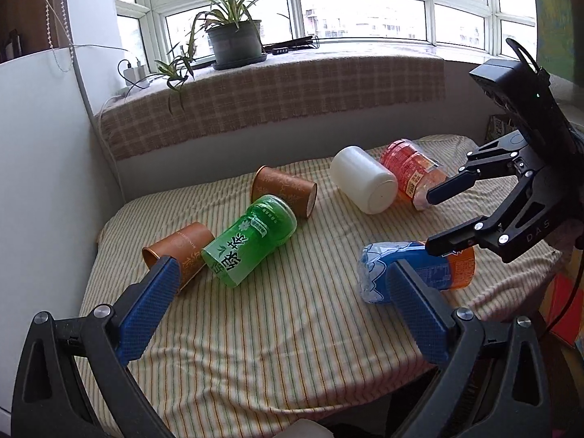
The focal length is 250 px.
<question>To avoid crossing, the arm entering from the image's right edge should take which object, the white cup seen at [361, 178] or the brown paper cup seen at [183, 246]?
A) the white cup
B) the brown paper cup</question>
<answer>A)</answer>
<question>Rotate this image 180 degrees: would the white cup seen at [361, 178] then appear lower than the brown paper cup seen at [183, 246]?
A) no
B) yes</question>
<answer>B)</answer>
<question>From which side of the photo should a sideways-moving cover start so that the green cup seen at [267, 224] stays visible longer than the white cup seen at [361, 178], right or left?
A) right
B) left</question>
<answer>A)</answer>
